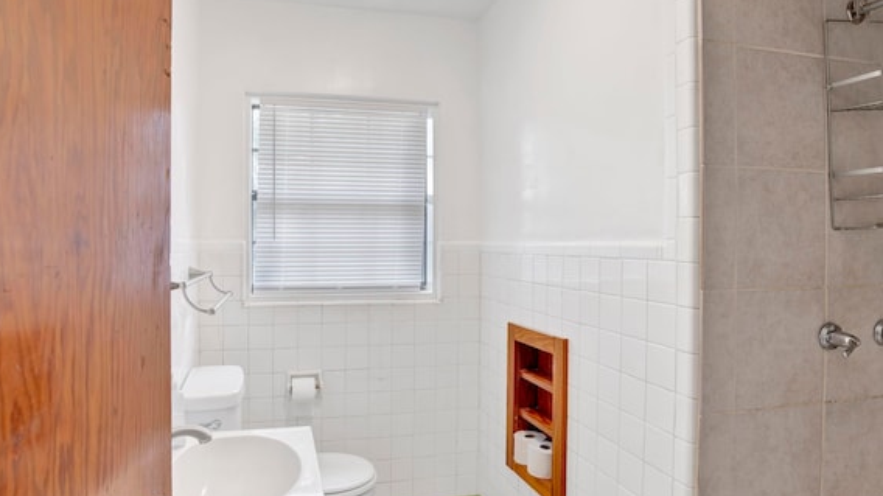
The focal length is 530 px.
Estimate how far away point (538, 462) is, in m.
1.99
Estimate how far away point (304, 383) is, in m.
2.53
